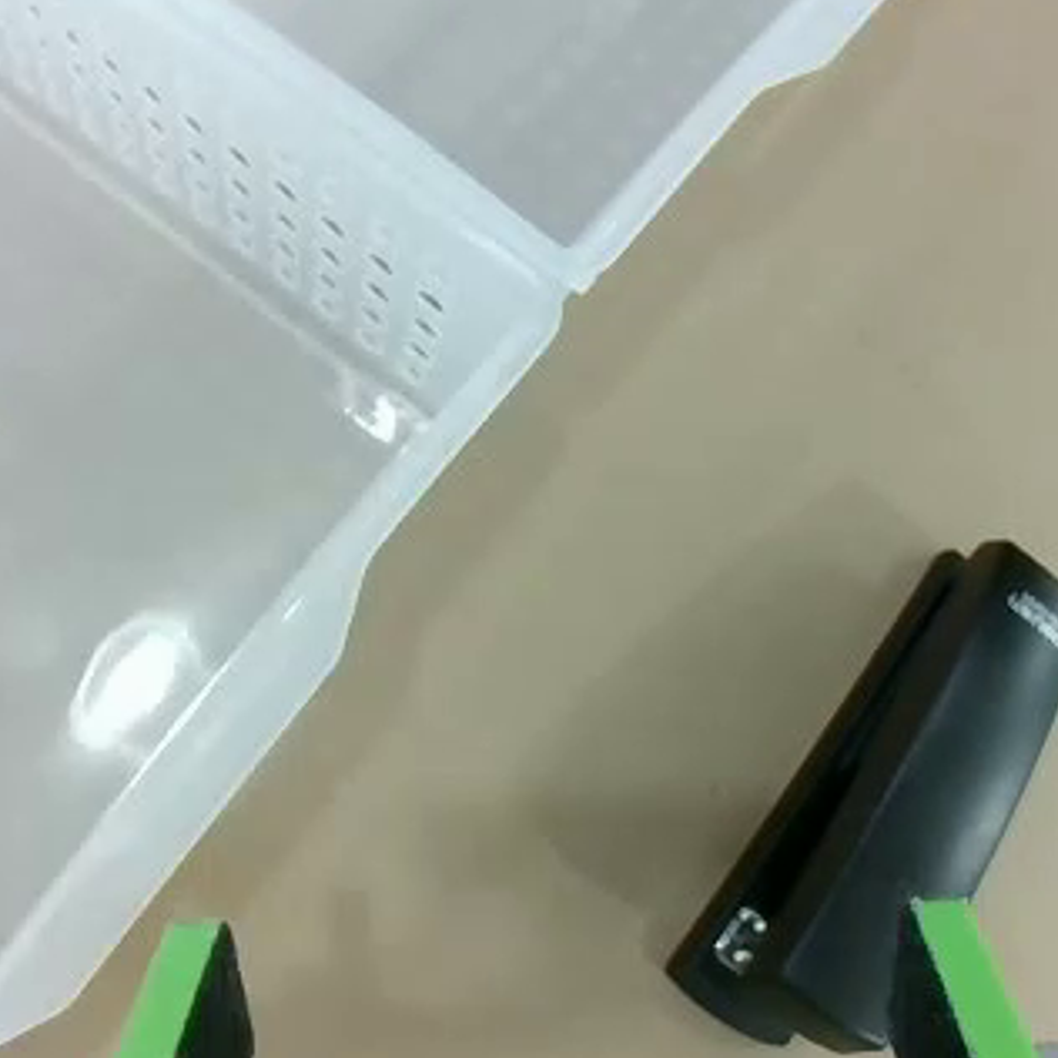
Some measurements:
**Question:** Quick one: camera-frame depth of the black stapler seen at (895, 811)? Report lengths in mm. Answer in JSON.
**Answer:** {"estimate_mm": 225}

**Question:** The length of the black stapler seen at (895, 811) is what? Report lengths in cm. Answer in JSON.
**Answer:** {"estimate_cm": 12}

